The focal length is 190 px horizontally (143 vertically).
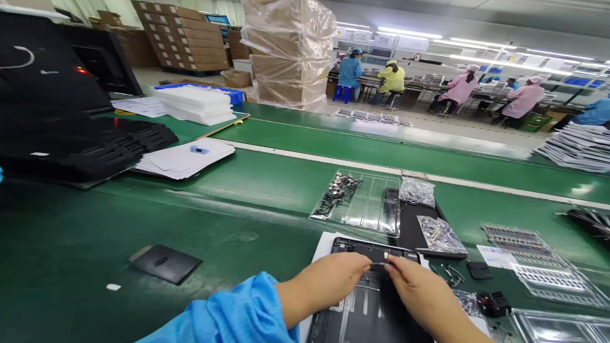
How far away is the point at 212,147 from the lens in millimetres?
735

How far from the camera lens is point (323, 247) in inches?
14.64

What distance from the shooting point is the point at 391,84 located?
319.3 centimetres

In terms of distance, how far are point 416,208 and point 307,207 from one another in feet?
1.040

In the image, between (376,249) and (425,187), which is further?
(425,187)

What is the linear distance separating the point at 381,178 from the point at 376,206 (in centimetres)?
15.5

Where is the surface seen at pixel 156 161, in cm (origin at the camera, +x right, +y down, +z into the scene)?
(-44.7, -4.4, 67.9)

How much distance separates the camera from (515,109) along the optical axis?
115.62 inches

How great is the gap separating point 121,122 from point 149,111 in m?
0.149

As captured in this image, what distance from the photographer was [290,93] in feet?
4.066

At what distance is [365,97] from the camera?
4337 millimetres

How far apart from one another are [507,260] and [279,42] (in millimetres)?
1478

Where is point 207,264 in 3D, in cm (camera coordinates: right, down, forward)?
(-17.9, 23.2, 42.1)

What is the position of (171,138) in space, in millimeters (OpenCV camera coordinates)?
(-463, -162, 760)

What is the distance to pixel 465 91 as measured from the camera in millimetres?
2968

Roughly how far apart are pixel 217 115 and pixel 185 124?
5.56 inches

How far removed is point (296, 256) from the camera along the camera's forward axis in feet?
1.391

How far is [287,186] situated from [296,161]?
6.55 inches

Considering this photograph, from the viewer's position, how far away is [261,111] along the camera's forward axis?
1414mm
